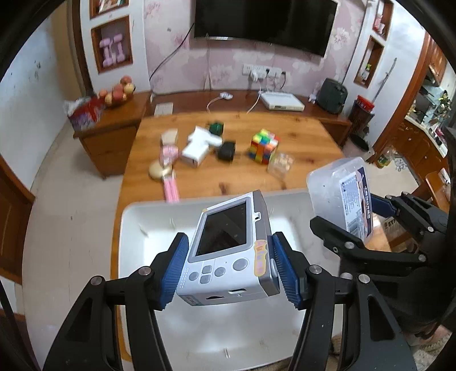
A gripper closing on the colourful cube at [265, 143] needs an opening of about 58 millimetres.
